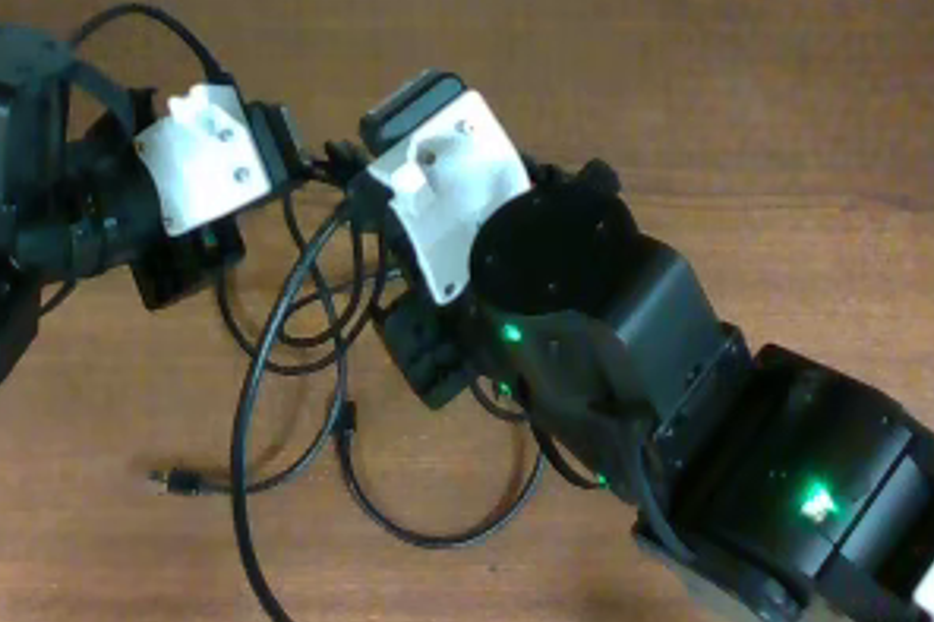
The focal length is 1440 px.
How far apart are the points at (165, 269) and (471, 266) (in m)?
0.259
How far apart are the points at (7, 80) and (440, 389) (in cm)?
22.0
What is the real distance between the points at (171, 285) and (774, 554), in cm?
33.7
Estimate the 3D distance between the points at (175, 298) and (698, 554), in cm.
30.8
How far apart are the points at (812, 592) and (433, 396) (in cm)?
19.2
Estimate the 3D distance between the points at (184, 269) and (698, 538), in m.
0.297
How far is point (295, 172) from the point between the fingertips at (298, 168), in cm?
1.7
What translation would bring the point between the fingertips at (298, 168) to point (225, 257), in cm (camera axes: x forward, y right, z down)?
-8.5, -3.5, 4.1
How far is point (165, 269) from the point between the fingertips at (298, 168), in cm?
10.4
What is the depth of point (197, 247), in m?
0.682
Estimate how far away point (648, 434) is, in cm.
46.6
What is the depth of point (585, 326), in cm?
45.1
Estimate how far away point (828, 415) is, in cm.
46.5
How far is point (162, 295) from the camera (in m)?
0.713
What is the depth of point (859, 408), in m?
0.463
